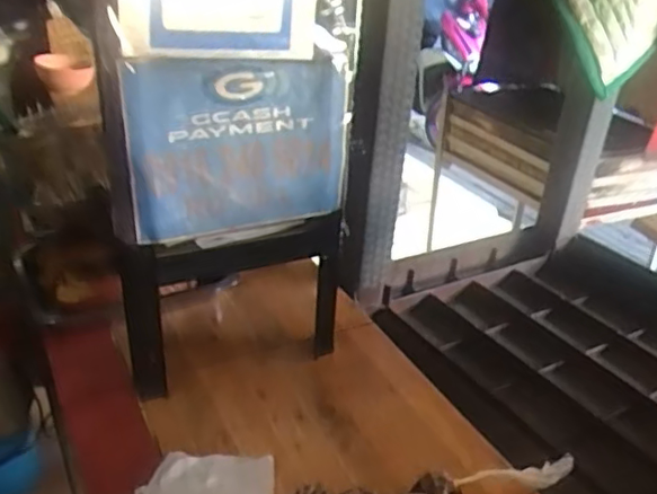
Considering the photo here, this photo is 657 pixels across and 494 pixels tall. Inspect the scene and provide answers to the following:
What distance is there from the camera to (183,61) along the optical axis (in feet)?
2.397

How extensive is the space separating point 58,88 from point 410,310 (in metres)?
0.837

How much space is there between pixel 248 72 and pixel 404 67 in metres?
0.332

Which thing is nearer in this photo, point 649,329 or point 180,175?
point 180,175

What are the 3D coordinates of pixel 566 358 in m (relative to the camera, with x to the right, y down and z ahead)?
(0.416, 0.194, 1.159)

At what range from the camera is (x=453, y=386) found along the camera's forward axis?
43.03 inches

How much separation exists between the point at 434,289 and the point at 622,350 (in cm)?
36.4

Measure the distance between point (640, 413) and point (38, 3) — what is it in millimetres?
1394

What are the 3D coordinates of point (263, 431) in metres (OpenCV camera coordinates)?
(-0.088, 0.249, 0.897)

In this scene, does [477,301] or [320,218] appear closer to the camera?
[320,218]

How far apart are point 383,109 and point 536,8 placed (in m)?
1.025

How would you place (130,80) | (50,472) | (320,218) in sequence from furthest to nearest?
(50,472), (320,218), (130,80)

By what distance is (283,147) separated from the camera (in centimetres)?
82.4

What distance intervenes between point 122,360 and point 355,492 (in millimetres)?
446

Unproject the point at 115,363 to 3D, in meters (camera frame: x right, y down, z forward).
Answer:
(-0.320, 0.175, 1.004)

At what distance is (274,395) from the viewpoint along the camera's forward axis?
925 millimetres

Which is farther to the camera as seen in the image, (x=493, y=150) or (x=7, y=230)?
(x=493, y=150)

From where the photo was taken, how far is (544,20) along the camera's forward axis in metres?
1.889

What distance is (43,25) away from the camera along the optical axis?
1.441 metres

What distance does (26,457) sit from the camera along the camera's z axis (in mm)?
1669

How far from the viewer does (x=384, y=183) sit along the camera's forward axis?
1118mm

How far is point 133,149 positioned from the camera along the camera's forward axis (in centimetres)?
75.8

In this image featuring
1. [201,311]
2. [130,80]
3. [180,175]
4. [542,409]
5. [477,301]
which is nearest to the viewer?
[130,80]
